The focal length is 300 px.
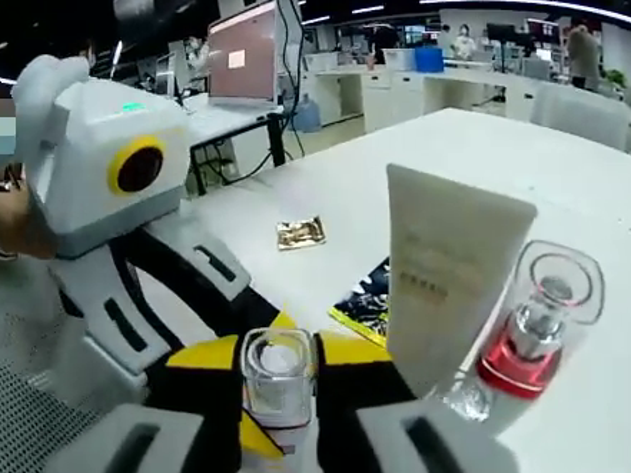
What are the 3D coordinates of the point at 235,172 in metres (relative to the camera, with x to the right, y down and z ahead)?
(-0.605, -0.485, 2.181)

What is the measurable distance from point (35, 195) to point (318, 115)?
3592 millimetres

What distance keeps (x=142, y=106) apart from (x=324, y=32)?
579.5cm

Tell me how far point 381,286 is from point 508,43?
5.042 metres

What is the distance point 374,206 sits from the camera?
1.501 feet

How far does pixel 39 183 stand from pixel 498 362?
0.624 feet

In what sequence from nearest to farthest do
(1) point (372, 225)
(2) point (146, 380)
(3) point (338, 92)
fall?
(2) point (146, 380) < (1) point (372, 225) < (3) point (338, 92)

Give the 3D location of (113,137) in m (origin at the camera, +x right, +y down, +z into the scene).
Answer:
(-0.069, -0.033, 0.082)

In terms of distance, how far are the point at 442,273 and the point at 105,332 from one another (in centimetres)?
13.5

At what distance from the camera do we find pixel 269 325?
142 mm

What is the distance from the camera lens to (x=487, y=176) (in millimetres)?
500

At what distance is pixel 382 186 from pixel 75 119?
487 mm

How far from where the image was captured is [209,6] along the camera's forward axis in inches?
137.35

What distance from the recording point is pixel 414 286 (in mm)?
123

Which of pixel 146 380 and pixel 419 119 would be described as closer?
pixel 146 380

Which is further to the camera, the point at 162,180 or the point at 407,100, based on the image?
the point at 407,100

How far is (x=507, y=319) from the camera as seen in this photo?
9.5 cm

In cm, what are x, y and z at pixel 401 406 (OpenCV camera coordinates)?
(2.1, 4.0, 6.1)

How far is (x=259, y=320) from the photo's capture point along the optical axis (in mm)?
141

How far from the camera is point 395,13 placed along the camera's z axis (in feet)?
14.350

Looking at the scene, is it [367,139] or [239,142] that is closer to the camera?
[367,139]

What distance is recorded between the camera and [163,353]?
105mm

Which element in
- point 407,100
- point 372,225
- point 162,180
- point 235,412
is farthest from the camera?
point 407,100
